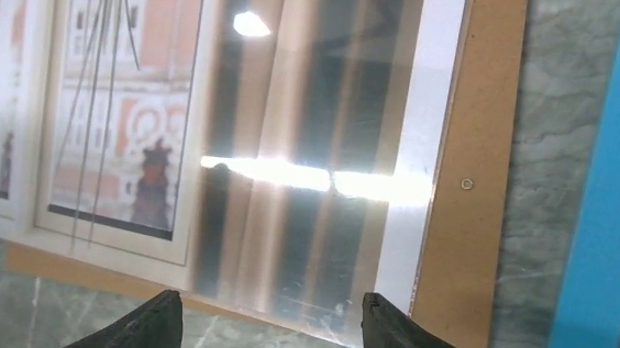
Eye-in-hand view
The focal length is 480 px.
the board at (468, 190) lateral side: Right.
